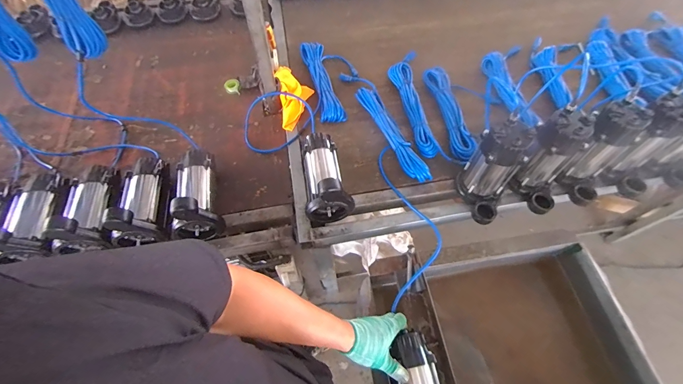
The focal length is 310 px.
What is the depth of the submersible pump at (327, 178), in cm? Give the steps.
Edges: (306, 135), (335, 221)
Actual span ≈ 23.7 cm
Apparent span = √((335 - 306)² + (221 - 135)²) = 91 px
Depth = focal length · actual span / apparent span = 310 · 23.7 / 91 = 80.7 cm
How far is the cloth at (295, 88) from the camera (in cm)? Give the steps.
Edges: (282, 65), (292, 131)
Actual span ≈ 21.5 cm
Apparent span = √((292 - 282)² + (131 - 65)²) = 67 px
Depth = focal length · actual span / apparent span = 310 · 21.5 / 67 = 99.5 cm
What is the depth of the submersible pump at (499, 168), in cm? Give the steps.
Edges: (523, 122), (473, 219)
Actual span ≈ 26.2 cm
Apparent span = √((523 - 473)² + (219 - 122)²) = 109 px
Depth = focal length · actual span / apparent span = 310 · 26.2 / 109 = 74.5 cm
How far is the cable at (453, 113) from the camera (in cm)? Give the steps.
Edges: (433, 67), (468, 160)
Actual span ≈ 31.1 cm
Apparent span = √((468 - 433)² + (160 - 67)²) = 99 px
Depth = focal length · actual span / apparent span = 310 · 31.1 / 99 = 97.4 cm
